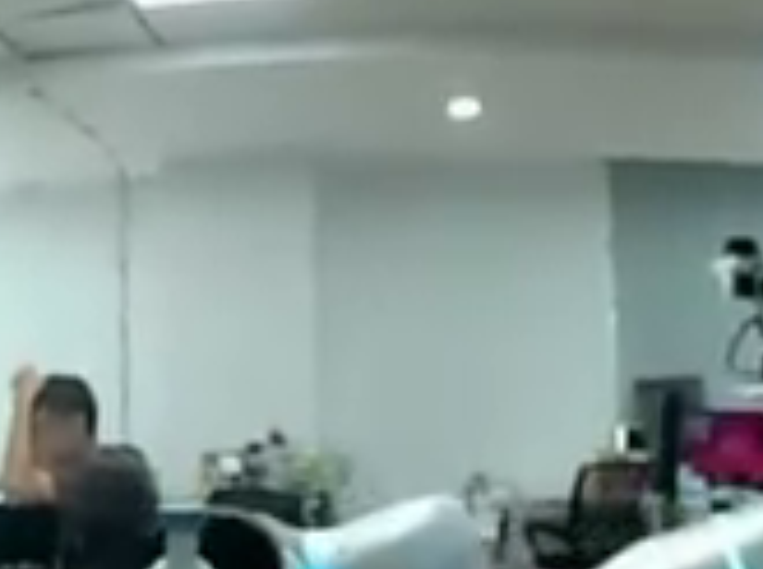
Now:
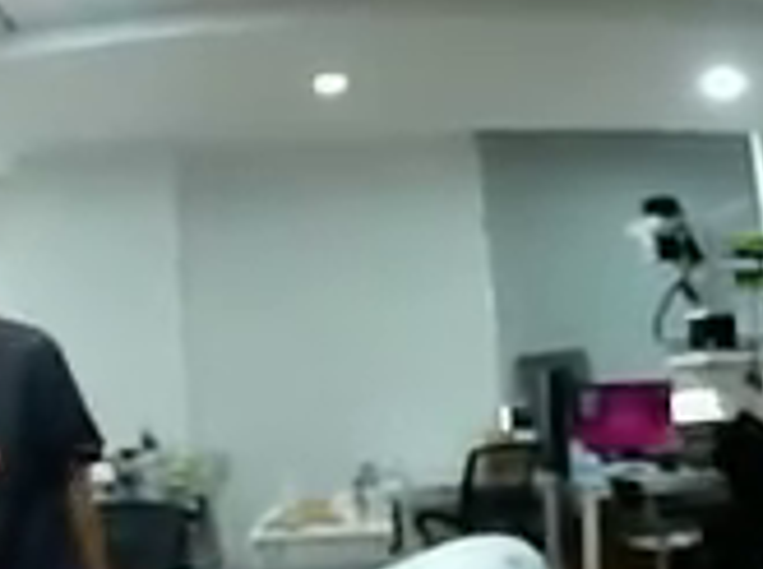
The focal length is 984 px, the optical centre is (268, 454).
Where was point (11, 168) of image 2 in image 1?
[158, 171]
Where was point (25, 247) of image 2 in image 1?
[169, 246]
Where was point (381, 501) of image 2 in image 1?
[489, 508]
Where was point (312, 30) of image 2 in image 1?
[446, 57]
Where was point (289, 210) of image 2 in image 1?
[422, 225]
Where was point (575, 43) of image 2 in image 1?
[696, 79]
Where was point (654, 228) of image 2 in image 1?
[733, 267]
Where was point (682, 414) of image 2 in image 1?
out of view
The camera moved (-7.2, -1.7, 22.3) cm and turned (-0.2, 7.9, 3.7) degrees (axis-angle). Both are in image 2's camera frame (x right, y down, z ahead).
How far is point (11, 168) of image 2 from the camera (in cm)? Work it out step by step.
Same point in image 1: (158, 171)
Lens distortion: too large to triangulate
Depth by eye ≈ 473.6 cm
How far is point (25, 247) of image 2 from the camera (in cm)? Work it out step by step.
Same point in image 1: (169, 246)
Lens distortion: too large to triangulate
Depth by eye ≈ 475.1 cm
